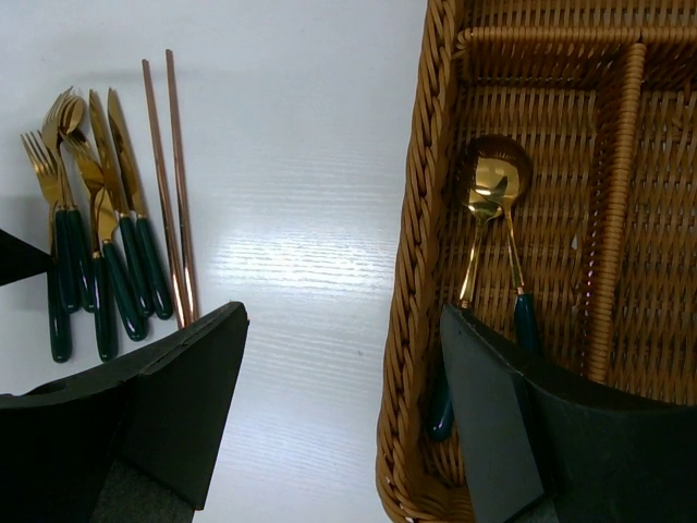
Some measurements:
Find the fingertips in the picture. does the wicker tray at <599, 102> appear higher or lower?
higher
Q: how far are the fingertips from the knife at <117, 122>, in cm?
approx. 30.2 centimetres
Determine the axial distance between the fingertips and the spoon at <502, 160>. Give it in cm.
approx. 13.6 centimetres
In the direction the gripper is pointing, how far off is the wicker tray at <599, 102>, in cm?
approx. 15.3 centimetres
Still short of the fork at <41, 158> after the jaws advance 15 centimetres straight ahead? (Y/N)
Y
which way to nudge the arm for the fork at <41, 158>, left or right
left
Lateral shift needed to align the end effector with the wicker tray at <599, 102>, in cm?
right by 14.9 centimetres
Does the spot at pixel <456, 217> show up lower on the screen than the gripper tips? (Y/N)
N
